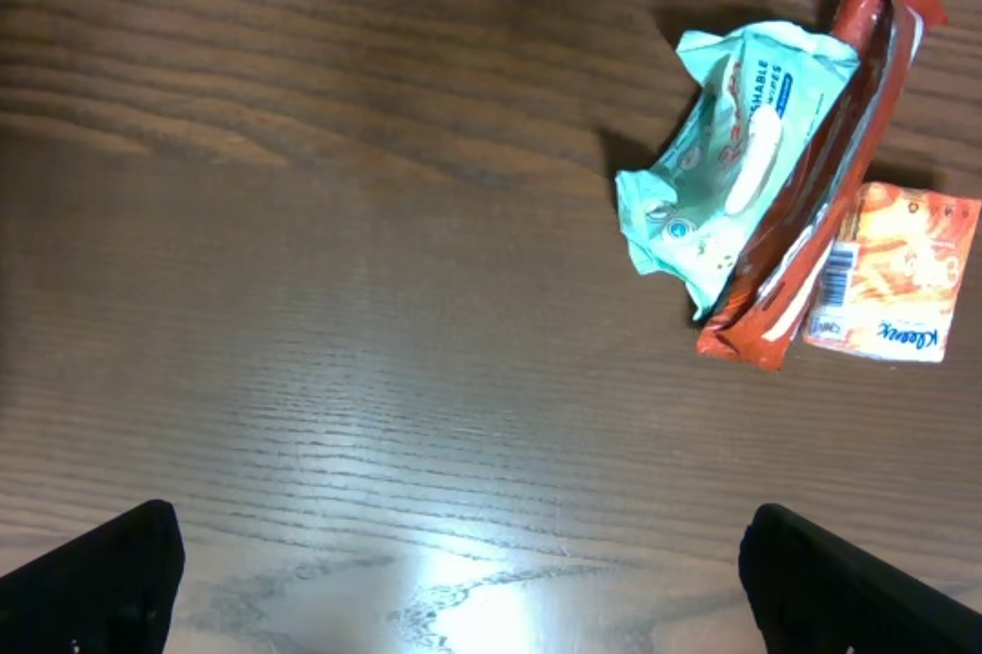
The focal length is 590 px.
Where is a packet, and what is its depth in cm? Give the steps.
Location: (891, 275)
Edge pixels: (870, 357), (912, 190)
Size in pixels = √((912 − 870)² + (357 − 190)²) = 172 px
True size ≈ 7.3 cm
Distance = focal length × true size / size in pixels = 590 × 7.3 / 172 = 25.0 cm
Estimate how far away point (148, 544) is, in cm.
8.9
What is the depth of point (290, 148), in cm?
26.4
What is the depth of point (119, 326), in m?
0.27
